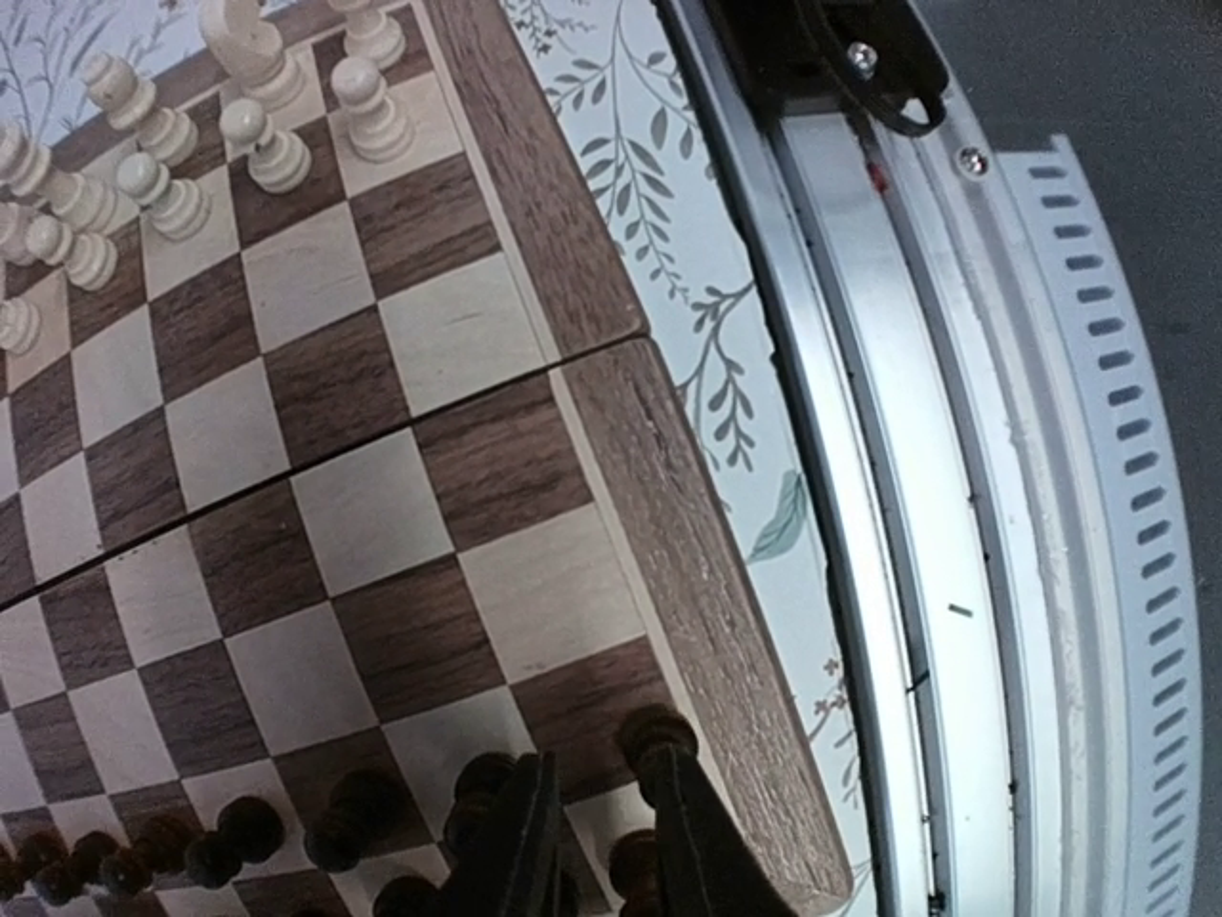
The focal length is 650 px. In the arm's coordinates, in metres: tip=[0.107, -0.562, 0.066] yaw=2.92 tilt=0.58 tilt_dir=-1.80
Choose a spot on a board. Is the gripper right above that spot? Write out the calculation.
Board: pixel (358, 495)
Spot straight below the gripper: (607, 722)
Error right in the picture ≈ -0.053 m
Error up in the picture ≈ 0.048 m
Picture right, in the arm's axes = (cos(yaw), sin(yaw)) = (cos(2.92), sin(2.92)) = (-0.976, 0.220)
Picture up, in the arm's axes = (-sin(yaw), cos(yaw)) = (-0.220, -0.976)
Move = error right × picture right + error up × picture up = -0.053 × (-0.976, 0.220) + 0.048 × (-0.220, -0.976) = (0.041, -0.059) m
Target = tip + move = (0.107, -0.562) + (0.041, -0.059) = (0.148, -0.621) m
Length of the move = √(0.041² + (-0.059)²) = 0.072 m
Lined up (within 0.02 m)? 0.072 ≥ 0.02, so no
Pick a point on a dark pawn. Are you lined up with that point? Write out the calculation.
Dark pawn: pixel (367, 807)
Spot straight below the gripper: (607, 722)
Error right in the picture ≈ -0.048 m
Error up in the picture ≈ -0.018 m
Picture right, in the arm's axes = (cos(yaw), sin(yaw)) = (cos(2.92), sin(2.92)) = (-0.976, 0.220)
Picture up, in the arm's axes = (-sin(yaw), cos(yaw)) = (-0.220, -0.976)
Move = error right × picture right + error up × picture up = -0.048 × (-0.976, 0.220) + (-0.018) × (-0.220, -0.976) = (0.051, 0.007) m
Target = tip + move = (0.107, -0.562) + (0.051, 0.007) = (0.158, -0.555) m
Length of the move = √(0.051² + 0.007²) = 0.051 m
Lined up (within 0.02 m)? 0.051 ≥ 0.02, so no
